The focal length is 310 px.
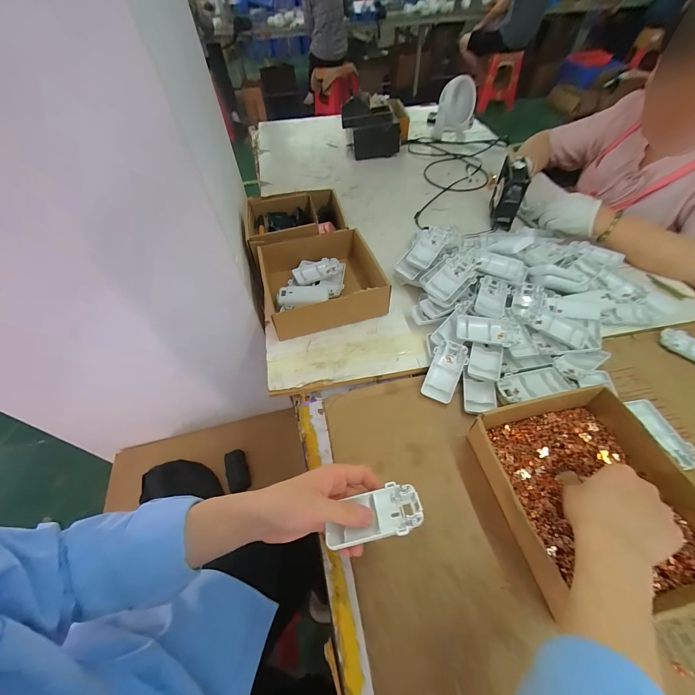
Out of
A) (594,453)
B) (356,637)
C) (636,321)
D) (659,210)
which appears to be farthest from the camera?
(659,210)

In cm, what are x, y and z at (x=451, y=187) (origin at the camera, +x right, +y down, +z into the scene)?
(27.6, -42.5, 81.9)

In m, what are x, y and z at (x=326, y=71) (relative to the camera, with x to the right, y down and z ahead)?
(-0.124, -1.654, 1.843)

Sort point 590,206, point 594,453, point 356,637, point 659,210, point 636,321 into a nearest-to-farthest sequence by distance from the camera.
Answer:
point 356,637, point 594,453, point 636,321, point 590,206, point 659,210

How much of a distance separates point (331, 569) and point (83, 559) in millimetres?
255

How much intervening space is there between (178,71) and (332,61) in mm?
1607

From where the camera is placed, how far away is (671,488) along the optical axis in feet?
1.089

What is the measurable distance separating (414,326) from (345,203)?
1.421 feet

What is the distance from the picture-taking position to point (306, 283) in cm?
58.9

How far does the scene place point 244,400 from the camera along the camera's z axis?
2.651 ft

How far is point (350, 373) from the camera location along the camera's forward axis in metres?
0.496

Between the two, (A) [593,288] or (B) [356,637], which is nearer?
(B) [356,637]

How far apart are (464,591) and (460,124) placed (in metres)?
1.228

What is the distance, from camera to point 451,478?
15.69 inches

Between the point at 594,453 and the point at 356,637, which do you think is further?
the point at 594,453

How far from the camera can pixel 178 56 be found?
63.2cm

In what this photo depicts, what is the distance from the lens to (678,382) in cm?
46.7

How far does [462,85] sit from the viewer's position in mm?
896

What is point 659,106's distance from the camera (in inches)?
26.89

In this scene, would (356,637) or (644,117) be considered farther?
(644,117)

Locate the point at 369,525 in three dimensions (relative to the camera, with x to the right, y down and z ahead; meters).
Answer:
(0.022, 0.174, 0.300)

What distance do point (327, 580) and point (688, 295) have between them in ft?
2.531

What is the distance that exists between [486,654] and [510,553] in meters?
0.096
